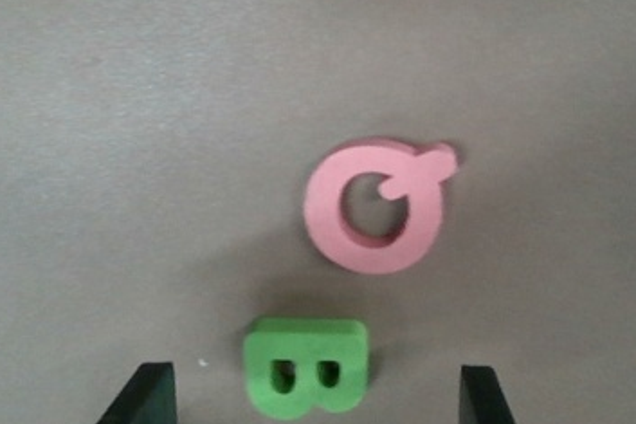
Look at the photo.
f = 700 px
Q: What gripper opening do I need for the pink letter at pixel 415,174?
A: 3.3 cm
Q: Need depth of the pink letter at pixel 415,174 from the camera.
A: 16.4 cm
